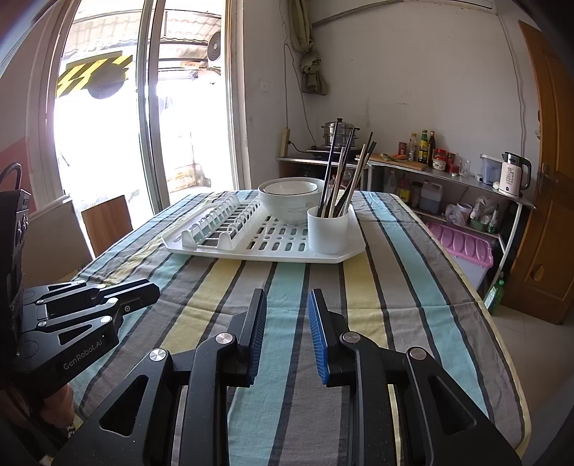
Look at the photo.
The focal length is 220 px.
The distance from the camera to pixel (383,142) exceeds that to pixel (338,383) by 1444 millimeters.
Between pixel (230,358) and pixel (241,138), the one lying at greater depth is pixel (241,138).
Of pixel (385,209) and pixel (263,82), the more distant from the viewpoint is pixel (263,82).
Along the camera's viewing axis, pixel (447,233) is 1195 millimeters out.
